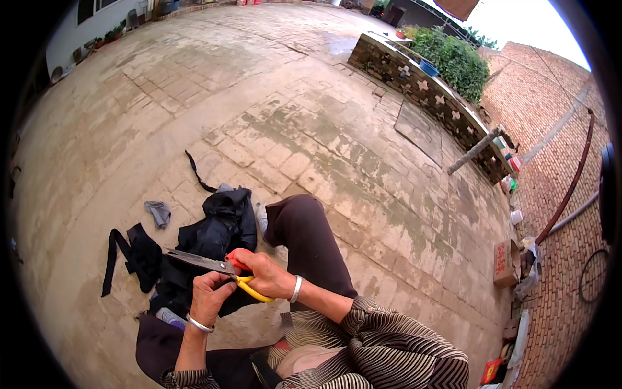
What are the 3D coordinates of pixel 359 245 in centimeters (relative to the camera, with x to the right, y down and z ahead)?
(25.1, 26.4, 101.0)

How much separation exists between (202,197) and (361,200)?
87.7 centimetres

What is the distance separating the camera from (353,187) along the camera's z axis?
3.909 feet

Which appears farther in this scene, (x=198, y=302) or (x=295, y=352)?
(x=295, y=352)

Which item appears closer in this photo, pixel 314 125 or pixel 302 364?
pixel 302 364

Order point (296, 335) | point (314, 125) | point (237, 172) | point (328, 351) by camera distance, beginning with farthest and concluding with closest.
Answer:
point (314, 125), point (237, 172), point (296, 335), point (328, 351)

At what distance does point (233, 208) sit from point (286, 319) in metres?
0.524

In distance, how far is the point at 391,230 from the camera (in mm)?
1125

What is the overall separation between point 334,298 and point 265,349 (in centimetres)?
24.5

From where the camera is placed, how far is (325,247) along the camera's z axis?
0.456m

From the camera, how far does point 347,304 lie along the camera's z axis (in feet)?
1.113

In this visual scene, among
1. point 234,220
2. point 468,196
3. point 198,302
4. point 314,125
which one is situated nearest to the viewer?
point 198,302

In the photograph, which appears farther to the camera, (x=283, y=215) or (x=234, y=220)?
(x=234, y=220)

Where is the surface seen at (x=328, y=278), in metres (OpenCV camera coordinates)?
(0.039, 0.193, 0.435)

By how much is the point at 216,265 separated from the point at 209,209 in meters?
0.560

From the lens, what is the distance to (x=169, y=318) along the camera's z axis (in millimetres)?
517

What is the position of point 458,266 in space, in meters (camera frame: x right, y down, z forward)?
(1.159, 0.560, 1.187)

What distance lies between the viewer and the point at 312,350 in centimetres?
30.9

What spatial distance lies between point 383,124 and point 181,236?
1725 mm

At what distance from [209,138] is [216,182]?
318mm

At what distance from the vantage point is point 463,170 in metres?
1.814

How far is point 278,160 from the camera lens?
1107 millimetres

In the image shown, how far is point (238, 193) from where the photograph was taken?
83.9 cm
